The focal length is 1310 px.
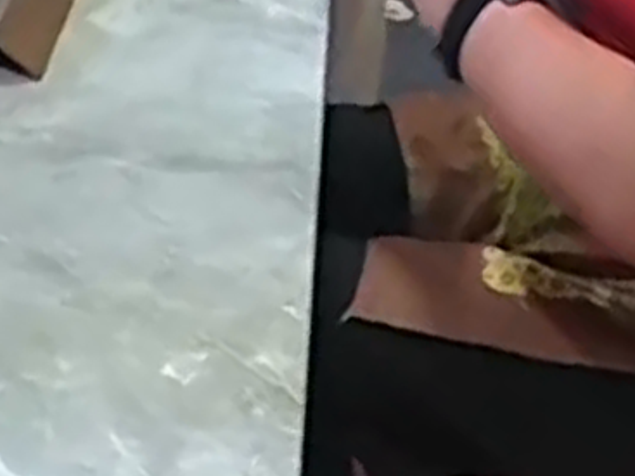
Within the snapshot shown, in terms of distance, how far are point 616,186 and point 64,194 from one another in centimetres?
27.0

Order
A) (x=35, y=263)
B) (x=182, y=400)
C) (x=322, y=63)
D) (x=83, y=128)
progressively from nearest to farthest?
(x=182, y=400) < (x=35, y=263) < (x=83, y=128) < (x=322, y=63)

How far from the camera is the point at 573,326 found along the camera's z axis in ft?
2.73

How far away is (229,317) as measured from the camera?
0.58m

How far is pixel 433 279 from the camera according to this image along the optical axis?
85.6 cm

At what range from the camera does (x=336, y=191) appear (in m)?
0.98

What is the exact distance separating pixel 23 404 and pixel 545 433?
41.4 cm

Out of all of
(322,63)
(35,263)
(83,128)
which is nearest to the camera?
(35,263)

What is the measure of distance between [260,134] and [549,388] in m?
0.26

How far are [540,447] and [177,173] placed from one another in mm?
329

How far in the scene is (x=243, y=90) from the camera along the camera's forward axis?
2.500 ft

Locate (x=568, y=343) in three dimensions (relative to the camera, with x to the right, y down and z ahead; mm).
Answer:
(159, 67, 827)

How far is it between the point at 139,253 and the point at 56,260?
0.04 metres

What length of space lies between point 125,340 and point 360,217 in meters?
0.43

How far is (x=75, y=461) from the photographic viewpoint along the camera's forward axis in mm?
506

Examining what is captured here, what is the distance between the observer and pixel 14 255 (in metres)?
0.61

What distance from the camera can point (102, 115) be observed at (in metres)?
0.72

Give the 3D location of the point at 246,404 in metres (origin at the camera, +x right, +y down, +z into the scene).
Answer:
(-0.029, 0.069, 0.539)

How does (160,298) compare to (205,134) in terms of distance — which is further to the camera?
(205,134)

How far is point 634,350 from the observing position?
2.672 feet

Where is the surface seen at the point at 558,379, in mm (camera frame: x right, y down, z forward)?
(153, 90, 831)

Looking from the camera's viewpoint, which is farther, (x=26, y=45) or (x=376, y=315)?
(x=376, y=315)

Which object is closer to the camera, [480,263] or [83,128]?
[83,128]
